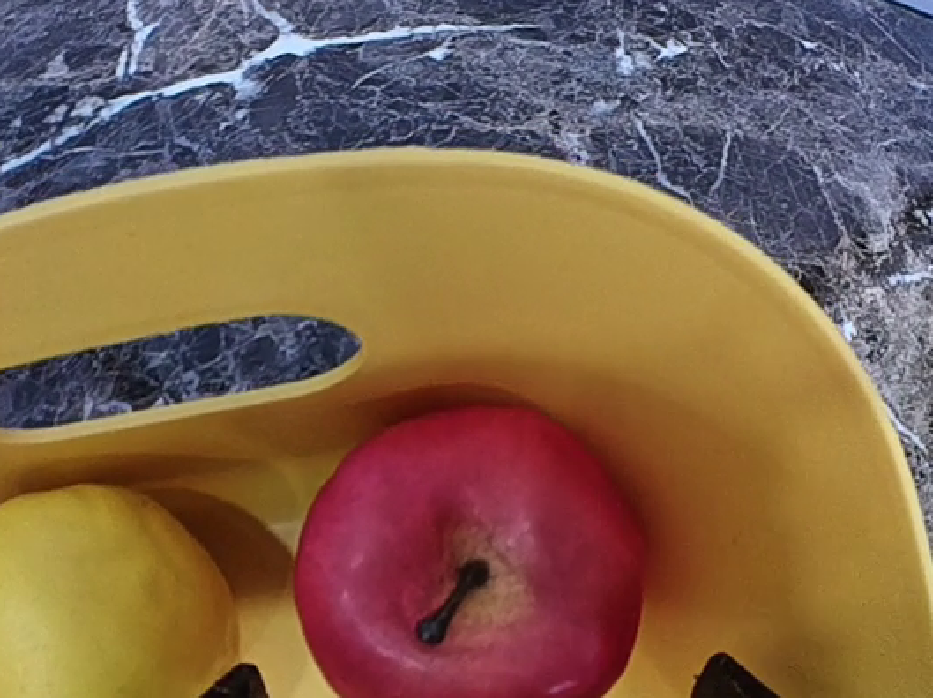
Q1. If the arm slides the yellow lemon to the right in the image, does that move it away from or toward the red apple?
A1. toward

Q2. If the two vertical halves of the frame changed places, would the yellow lemon be found to the left of the centre line?
A2. no

